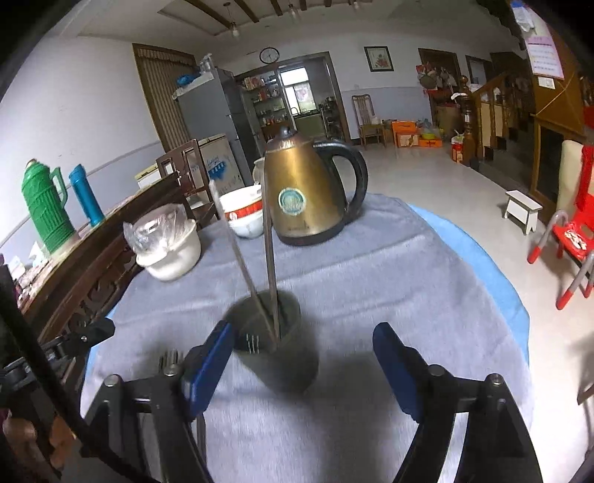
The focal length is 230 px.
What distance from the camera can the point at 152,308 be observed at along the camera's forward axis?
430 mm

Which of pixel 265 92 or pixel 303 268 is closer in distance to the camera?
pixel 303 268

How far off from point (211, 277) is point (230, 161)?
2.213m

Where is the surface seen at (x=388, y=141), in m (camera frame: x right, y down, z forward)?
(1.616, -2.232, 3.579)

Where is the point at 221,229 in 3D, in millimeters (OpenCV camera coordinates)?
(-235, -96, 648)

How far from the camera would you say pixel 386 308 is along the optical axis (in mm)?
292

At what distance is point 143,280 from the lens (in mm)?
539

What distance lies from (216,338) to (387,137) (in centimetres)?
445.9

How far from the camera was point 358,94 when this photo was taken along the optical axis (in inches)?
131.55

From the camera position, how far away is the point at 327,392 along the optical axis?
22.3 centimetres

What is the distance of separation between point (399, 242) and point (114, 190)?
2.011 meters

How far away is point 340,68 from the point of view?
120.38 inches

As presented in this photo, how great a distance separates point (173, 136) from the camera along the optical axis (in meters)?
2.116

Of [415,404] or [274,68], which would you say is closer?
[415,404]

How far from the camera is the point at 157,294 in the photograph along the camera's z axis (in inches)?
18.33

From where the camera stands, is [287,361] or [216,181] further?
[216,181]

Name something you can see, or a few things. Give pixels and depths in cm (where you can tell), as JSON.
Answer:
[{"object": "kettle", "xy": [307, 193], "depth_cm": 40.1}, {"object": "cup", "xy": [274, 334]}]

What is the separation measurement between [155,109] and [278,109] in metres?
2.678
